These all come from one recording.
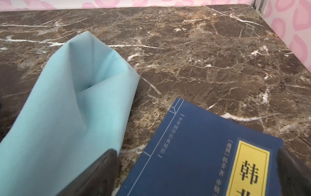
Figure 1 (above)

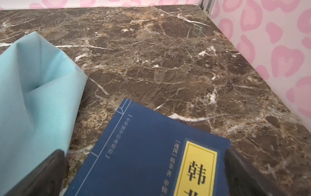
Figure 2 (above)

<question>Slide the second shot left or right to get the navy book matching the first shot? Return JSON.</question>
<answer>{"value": "right"}</answer>
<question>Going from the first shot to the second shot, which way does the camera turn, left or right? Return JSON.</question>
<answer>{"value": "right"}</answer>
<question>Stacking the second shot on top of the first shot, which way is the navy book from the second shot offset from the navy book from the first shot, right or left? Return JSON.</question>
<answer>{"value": "left"}</answer>
